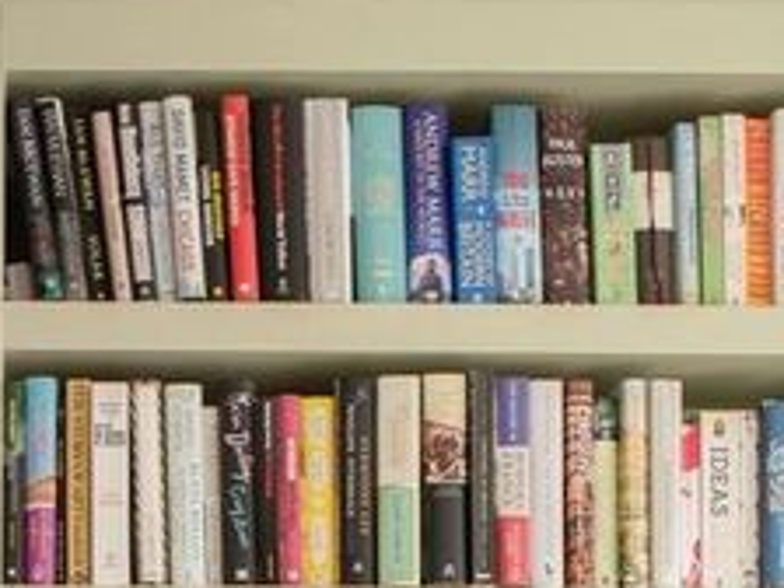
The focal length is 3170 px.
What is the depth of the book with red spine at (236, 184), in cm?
339.6
